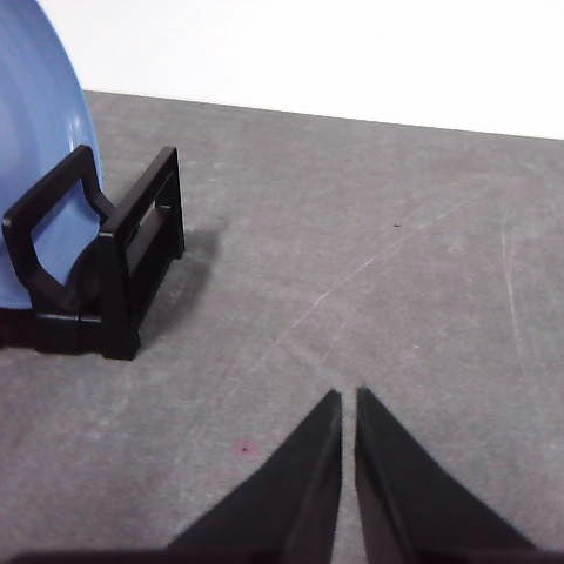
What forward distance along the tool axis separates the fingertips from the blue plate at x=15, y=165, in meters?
0.224

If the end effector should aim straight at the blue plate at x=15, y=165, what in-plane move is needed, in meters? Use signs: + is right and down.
(-0.202, -0.020)

